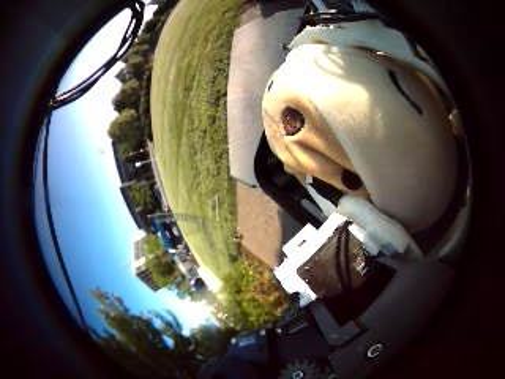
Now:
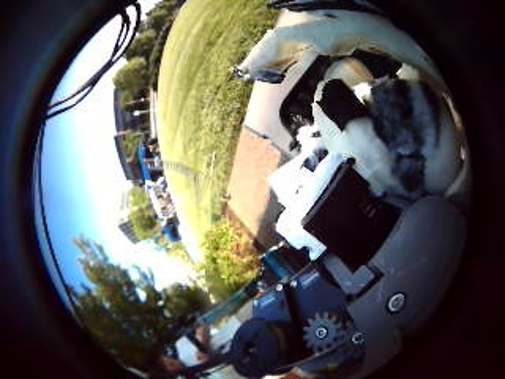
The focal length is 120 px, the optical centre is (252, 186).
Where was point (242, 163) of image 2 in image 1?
[245, 202]
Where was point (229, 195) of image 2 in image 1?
[241, 234]
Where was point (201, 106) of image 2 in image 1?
[194, 152]
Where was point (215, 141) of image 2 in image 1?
[214, 184]
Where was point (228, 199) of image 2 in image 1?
[240, 239]
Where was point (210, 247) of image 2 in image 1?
[232, 291]
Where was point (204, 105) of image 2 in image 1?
[196, 150]
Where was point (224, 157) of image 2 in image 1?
[227, 198]
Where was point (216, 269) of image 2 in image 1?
[243, 312]
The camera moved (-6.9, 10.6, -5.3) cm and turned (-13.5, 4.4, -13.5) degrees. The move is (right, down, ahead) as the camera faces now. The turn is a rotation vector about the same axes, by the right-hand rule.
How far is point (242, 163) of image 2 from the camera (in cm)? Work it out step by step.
In image 1: (245, 202)
Lens distortion: small
Without the rotation = (245, 202) rotated by (13.5, -4.4, 13.5) degrees = (236, 171)
Disparity in y = 171 − 163 = 8 px, too small to triangulate
Estimated depth ≈ 149.6 cm
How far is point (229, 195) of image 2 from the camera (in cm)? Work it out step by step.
In image 1: (241, 234)
Lens distortion: small
Without the rotation = (241, 234) rotated by (13.5, -4.4, 13.5) degrees = (225, 199)
Disparity in x = 225 − 229 = -4 px, too small to triangulate
Estimated depth ≈ 199.2 cm
